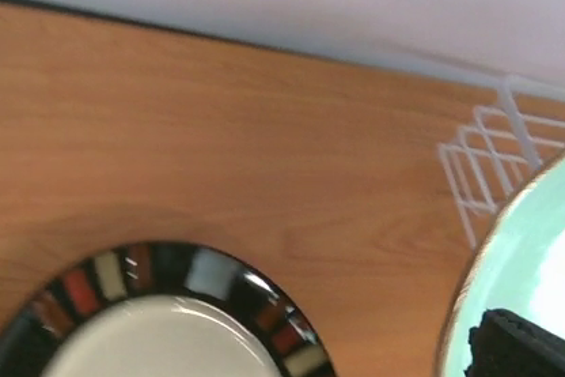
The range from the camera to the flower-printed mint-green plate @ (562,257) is nineteen centimetres.
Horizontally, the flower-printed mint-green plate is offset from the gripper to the right.
